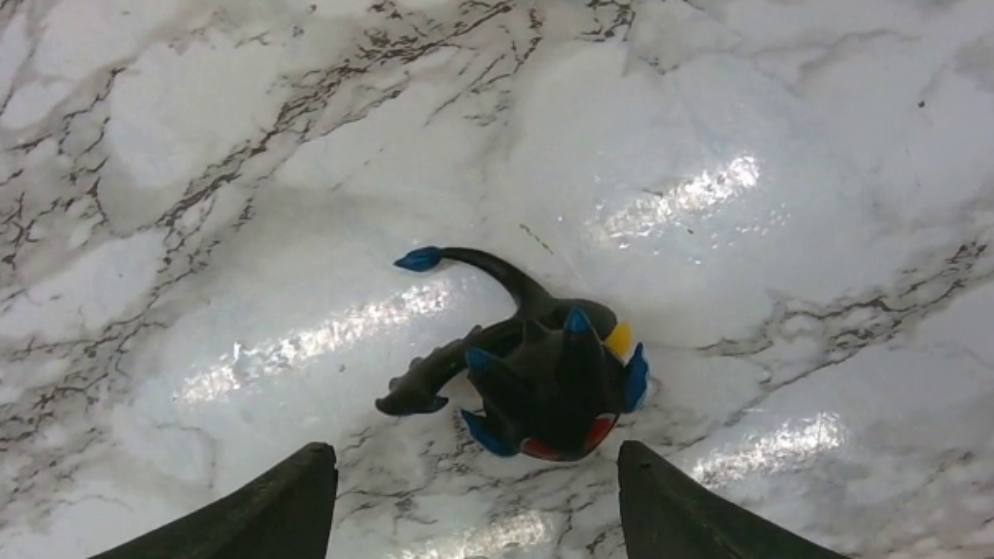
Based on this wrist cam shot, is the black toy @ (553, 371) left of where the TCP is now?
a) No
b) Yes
a
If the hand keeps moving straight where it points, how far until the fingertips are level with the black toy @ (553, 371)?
13 millimetres
